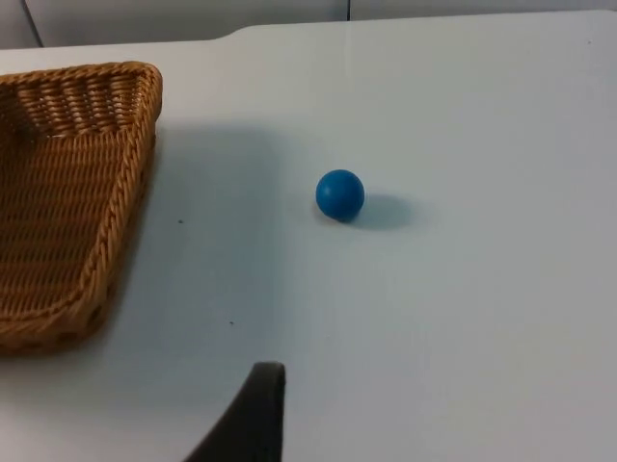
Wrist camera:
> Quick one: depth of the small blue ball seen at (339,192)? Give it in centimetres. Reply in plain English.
Relative to the camera, the small blue ball seen at (339,192) sits at a depth of 48.9 cm.
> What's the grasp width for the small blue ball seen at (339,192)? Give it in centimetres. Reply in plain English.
A grasp on the small blue ball seen at (339,192) requires a jaw opening of about 4.2 cm.
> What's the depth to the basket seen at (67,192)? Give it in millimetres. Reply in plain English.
From the viewpoint of this photo, the basket seen at (67,192) is 540 mm away.
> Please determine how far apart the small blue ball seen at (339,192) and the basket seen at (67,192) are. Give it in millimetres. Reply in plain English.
Going straight from the small blue ball seen at (339,192) to the basket seen at (67,192) covers 251 mm.
